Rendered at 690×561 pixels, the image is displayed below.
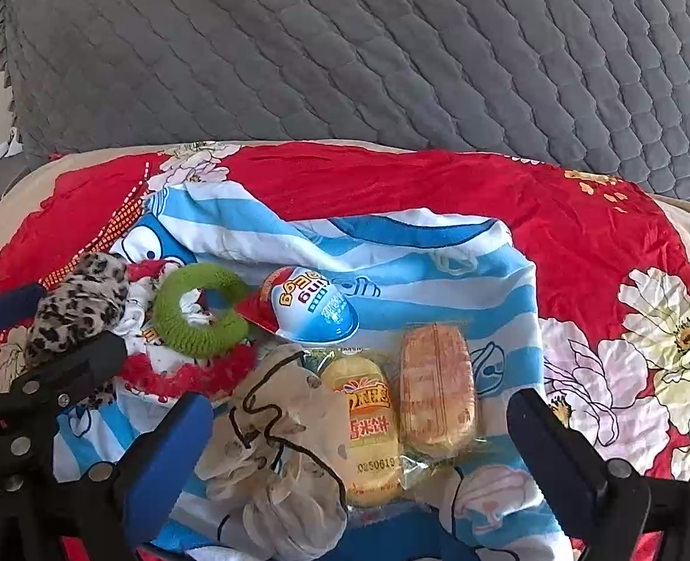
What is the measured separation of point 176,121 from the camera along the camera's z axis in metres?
0.451

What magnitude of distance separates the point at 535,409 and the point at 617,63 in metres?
0.500

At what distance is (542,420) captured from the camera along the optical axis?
0.276ft

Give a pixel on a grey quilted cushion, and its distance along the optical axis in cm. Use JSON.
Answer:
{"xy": [424, 26], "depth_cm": 34.2}

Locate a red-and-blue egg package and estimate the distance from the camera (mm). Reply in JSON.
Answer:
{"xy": [313, 308], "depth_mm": 200}

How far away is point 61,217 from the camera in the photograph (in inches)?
12.62

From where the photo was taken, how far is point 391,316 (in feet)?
0.770

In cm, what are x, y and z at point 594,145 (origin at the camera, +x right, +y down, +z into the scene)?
(34.7, -19.4, 39.1)

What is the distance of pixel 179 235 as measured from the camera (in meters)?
0.252

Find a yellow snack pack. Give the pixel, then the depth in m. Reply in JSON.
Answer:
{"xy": [365, 419], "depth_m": 0.169}

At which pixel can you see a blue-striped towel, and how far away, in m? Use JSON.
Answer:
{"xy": [424, 243], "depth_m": 0.210}

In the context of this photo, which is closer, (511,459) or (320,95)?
(511,459)

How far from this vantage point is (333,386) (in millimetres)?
185

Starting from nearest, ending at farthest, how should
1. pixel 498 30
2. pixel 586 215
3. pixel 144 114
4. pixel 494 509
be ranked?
pixel 494 509 < pixel 586 215 < pixel 498 30 < pixel 144 114

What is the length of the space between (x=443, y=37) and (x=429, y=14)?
34mm

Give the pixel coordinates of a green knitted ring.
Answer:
(201,313)

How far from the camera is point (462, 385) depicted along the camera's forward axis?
0.168 meters

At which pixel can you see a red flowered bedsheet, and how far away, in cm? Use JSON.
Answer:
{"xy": [600, 243], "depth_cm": 26.4}

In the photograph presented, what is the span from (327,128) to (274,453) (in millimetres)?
412

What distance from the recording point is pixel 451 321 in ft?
0.746

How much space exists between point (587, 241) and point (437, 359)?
201 mm

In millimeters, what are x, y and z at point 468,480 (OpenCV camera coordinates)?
(56, 93, 142)

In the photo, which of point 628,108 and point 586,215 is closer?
point 586,215
